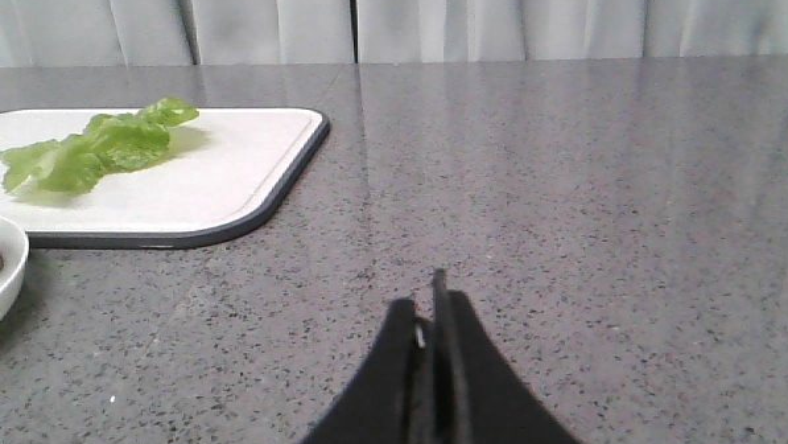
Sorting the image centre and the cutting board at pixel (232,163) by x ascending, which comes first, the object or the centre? The object
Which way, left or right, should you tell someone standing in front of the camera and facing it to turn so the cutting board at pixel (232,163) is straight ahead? Right
